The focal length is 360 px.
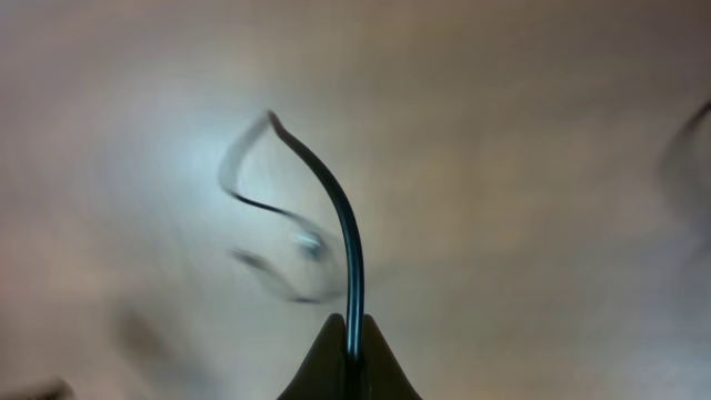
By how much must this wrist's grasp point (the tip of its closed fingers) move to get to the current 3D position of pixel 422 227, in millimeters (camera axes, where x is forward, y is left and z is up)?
(247, -67, 8)

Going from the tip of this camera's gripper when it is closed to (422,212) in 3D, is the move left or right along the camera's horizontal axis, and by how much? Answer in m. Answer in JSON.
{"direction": "right", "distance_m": 0.067}

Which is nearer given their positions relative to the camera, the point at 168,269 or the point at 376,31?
the point at 376,31

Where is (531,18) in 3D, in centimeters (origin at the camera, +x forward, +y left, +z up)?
(30.1, -15.2, 15.2)

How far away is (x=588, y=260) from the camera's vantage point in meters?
0.30

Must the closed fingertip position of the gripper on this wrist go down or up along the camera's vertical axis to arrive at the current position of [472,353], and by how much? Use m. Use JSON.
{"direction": "down", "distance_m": 0.111}

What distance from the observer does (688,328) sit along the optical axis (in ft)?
0.94

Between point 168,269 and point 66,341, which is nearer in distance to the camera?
point 168,269

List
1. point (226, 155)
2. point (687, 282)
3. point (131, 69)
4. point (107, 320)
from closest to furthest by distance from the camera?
point (687, 282)
point (226, 155)
point (131, 69)
point (107, 320)

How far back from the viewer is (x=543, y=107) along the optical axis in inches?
11.97

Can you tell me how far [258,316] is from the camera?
40.0 centimetres

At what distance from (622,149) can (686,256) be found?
0.319 ft

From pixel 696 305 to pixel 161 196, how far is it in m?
0.53

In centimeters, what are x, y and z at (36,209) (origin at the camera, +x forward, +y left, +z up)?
(48.9, 43.3, -1.4)

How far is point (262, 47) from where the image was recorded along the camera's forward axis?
1.226 feet

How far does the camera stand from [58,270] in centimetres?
48.6

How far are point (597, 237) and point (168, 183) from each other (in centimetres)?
44.2

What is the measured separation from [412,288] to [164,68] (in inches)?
14.44

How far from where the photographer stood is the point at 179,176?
1.367ft

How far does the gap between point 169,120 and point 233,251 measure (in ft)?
0.56

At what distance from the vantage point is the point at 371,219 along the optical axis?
0.35 m

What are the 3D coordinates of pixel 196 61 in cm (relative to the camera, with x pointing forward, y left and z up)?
(39.8, 17.3, 15.3)

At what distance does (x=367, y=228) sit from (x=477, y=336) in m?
0.14

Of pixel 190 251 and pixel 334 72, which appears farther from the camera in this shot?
pixel 190 251

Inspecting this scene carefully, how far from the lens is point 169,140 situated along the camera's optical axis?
41.7cm

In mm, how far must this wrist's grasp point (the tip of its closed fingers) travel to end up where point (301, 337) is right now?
318

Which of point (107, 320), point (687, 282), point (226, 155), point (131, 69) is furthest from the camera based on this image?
point (107, 320)
